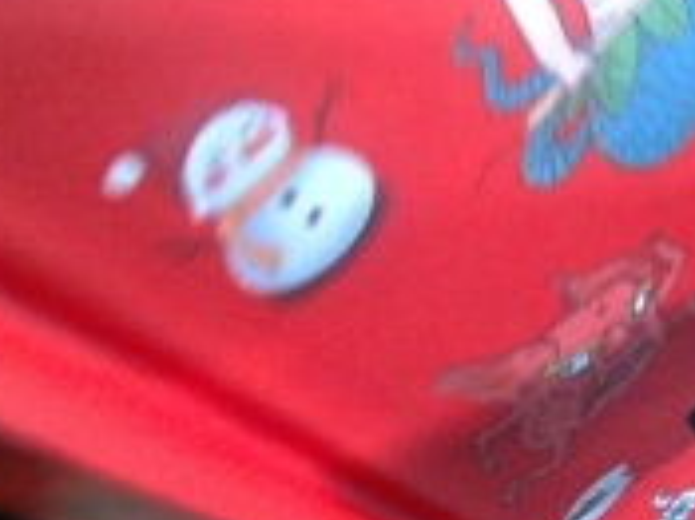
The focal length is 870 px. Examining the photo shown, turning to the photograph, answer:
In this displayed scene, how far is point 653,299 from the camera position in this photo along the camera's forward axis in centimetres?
8.3

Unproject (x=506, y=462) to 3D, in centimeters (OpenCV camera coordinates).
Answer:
(1.6, 2.0, 8.6)

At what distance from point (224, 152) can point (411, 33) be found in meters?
0.015

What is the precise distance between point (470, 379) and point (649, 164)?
0.98 inches

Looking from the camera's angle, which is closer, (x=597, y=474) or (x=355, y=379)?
(x=355, y=379)

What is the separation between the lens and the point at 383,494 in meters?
0.081

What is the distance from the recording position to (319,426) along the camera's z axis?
7.4 cm

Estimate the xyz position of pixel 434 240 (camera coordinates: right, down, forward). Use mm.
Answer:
(7, -2, 68)

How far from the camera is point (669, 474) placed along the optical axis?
3.96 inches

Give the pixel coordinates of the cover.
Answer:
(617, 49)

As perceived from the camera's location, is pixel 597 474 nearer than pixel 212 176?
No

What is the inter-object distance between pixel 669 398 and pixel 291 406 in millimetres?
45

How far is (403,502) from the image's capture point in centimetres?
8.3

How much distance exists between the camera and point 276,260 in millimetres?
64

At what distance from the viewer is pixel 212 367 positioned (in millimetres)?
66

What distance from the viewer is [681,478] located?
0.336ft
